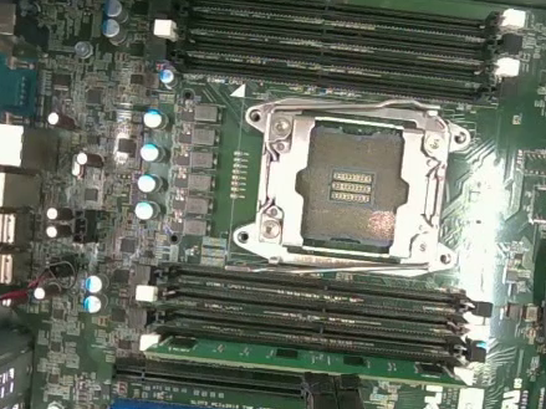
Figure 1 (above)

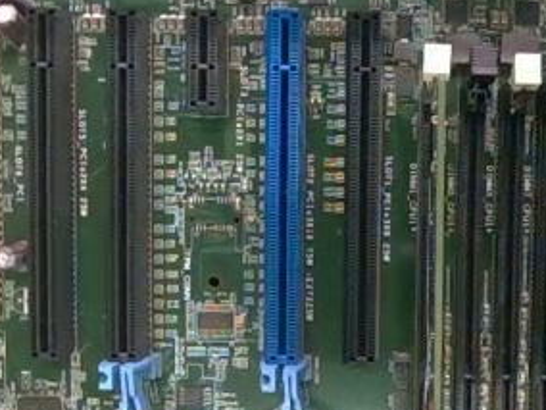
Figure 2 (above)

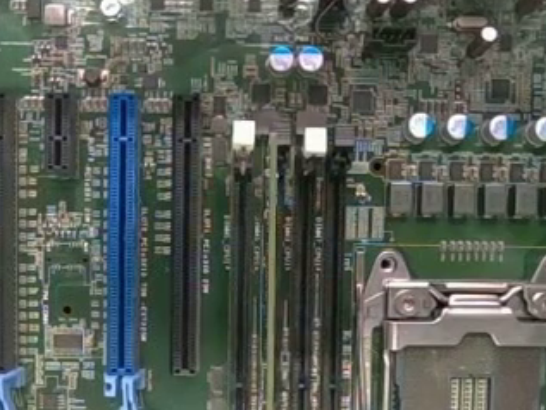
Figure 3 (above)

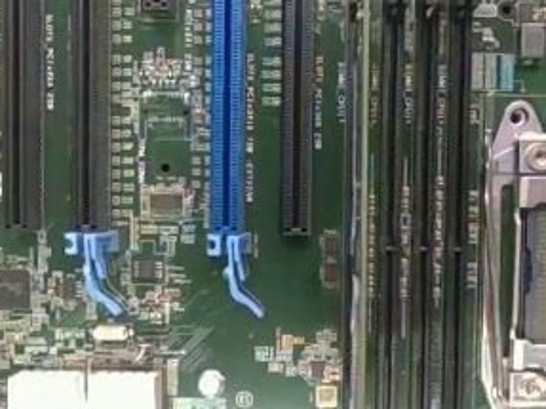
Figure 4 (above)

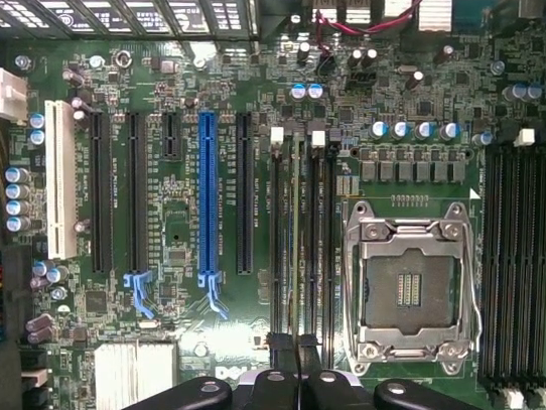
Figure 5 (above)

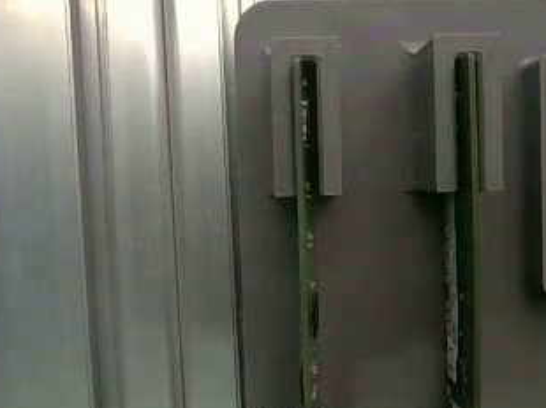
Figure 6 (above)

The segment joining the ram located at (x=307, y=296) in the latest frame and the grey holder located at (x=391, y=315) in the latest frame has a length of 3.1 centimetres.
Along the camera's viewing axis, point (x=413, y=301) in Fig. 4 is 22.5 centimetres out.
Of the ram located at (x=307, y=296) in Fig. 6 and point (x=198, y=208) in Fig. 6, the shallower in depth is the ram located at (x=307, y=296) in Fig. 6.
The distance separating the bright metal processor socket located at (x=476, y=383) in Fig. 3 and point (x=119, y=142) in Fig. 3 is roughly 14.2 centimetres.
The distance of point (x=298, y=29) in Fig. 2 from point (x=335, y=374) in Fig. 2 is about 9.1 centimetres.
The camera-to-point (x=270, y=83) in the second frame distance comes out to 20.0 centimetres.
